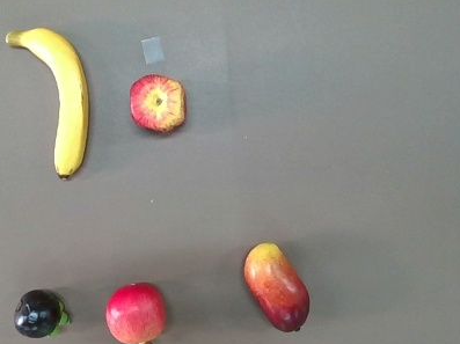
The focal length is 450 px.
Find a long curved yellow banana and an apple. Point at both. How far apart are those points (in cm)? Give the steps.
Long curved yellow banana: pixel (49, 45), depth ~ 53.8 cm
Apple: pixel (158, 96), depth ~ 51.0 cm
Offset across the image ~ 14.9 cm
Depth offset = 53.8 - 51.0 = 2.8 cm
Total distance = sqrt(offset across the image**2 + depth offset**2) = sqrt(14.9**2 + 2.8**2) = 15.2 cm
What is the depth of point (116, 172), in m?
0.589
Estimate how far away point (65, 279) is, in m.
0.616
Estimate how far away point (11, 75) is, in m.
0.572
